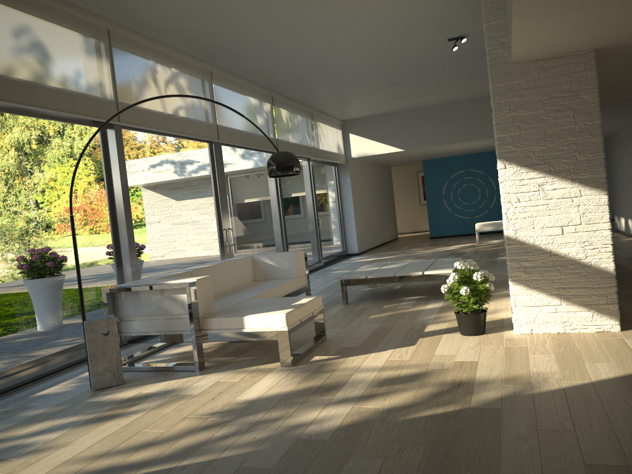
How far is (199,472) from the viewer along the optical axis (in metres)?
2.32

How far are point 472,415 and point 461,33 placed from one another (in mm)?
5369

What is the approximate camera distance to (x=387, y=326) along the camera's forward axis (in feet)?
15.5

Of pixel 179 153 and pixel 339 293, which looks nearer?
pixel 179 153

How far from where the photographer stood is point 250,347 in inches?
178

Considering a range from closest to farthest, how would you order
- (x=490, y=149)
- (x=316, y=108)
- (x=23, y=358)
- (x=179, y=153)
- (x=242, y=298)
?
(x=23, y=358) → (x=242, y=298) → (x=179, y=153) → (x=316, y=108) → (x=490, y=149)

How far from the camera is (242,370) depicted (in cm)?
385

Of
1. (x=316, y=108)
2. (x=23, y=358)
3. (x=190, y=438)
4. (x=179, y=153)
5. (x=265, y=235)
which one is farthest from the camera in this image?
(x=316, y=108)

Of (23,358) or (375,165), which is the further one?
(375,165)

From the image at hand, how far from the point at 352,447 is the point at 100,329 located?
2134 mm

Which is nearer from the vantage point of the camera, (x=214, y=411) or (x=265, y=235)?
(x=214, y=411)

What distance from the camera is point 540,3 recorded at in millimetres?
2716

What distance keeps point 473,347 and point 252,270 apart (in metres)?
2.89

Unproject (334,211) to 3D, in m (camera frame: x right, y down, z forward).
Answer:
(0.41, -0.41, 12.02)

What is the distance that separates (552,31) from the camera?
10.6ft

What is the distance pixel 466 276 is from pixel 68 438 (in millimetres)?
2811

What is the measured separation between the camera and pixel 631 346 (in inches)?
135

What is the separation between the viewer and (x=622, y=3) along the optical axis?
9.36 feet

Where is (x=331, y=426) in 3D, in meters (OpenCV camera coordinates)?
(0.08, 0.95, 2.65)

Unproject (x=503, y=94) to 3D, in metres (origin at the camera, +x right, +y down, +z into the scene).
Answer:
(1.35, -0.98, 3.93)

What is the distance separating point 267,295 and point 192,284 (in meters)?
1.27

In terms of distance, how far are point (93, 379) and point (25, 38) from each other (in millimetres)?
2646

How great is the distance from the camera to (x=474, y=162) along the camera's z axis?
48.2 ft
